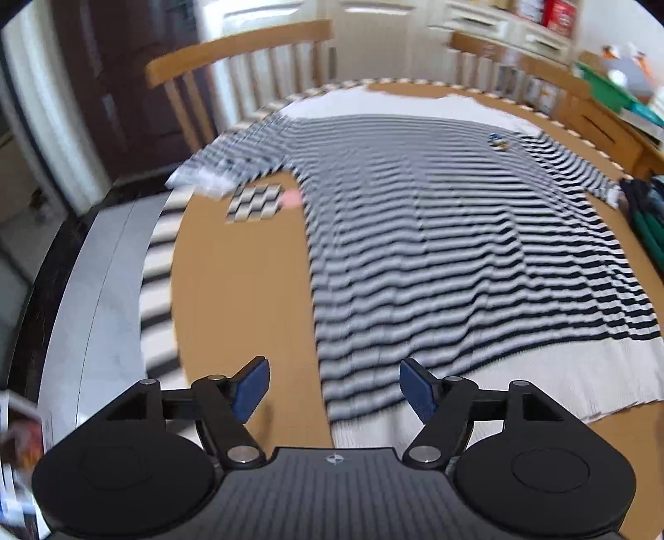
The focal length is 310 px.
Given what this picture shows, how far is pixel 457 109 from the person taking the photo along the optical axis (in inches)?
18.55

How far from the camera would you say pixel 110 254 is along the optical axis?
50.91 inches

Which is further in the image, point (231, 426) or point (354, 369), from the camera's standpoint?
point (354, 369)

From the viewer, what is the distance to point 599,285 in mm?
246

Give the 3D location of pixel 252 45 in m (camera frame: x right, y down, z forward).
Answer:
(-0.204, -0.586, 0.567)

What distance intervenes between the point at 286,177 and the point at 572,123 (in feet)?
3.772

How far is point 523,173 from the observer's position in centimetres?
36.2

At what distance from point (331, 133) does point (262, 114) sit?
0.142 m

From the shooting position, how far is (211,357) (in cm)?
21.2

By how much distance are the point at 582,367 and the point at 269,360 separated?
26.2 cm

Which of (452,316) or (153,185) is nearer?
(452,316)

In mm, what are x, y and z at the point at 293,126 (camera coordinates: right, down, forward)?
(-62, -233, 408)

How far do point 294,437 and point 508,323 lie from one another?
18.6cm

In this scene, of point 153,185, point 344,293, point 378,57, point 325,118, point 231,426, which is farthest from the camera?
point 153,185

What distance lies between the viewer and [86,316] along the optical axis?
108.7cm

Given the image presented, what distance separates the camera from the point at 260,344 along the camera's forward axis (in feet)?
0.721

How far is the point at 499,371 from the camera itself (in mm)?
205
